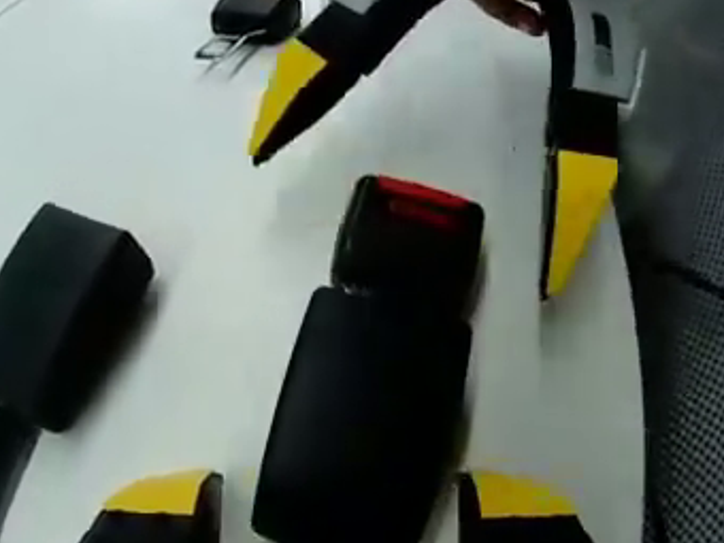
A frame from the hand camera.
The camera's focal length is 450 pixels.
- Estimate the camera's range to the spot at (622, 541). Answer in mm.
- 123 millimeters
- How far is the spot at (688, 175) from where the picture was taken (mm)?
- 177 millimeters
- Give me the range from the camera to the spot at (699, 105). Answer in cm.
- 17.2 centimeters
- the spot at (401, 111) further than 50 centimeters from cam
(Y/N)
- N
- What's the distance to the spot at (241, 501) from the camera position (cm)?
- 12.6 centimeters
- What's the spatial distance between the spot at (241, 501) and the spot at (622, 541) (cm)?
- 13.6 centimeters
